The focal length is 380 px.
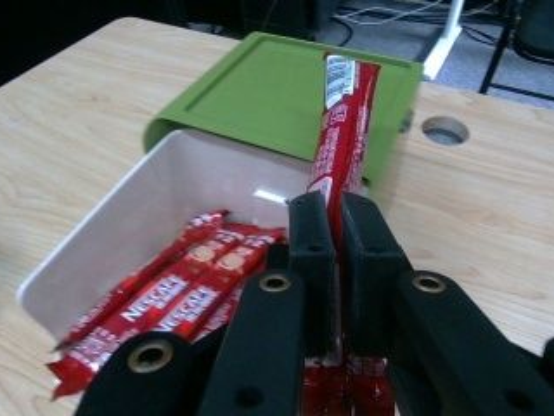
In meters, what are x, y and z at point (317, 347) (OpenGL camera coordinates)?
(0.009, -0.030, -0.080)

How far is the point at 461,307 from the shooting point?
0.063 metres

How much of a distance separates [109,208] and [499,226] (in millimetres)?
305

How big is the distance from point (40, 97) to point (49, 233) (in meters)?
0.240

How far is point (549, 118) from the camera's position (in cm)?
40.4

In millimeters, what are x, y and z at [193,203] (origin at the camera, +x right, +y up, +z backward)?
(-62, 3, -281)

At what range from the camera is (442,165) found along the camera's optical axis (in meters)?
0.369

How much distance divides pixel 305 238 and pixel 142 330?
0.149m

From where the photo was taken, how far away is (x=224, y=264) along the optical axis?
232mm

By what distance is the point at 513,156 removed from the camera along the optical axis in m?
0.370

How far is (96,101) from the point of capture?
0.480 metres

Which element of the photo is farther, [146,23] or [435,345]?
[146,23]

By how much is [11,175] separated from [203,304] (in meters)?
0.315

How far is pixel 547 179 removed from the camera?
1.141 ft

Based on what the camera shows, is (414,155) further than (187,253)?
Yes

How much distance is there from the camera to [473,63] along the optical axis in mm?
1561

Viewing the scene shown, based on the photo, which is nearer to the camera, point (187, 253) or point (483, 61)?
point (187, 253)
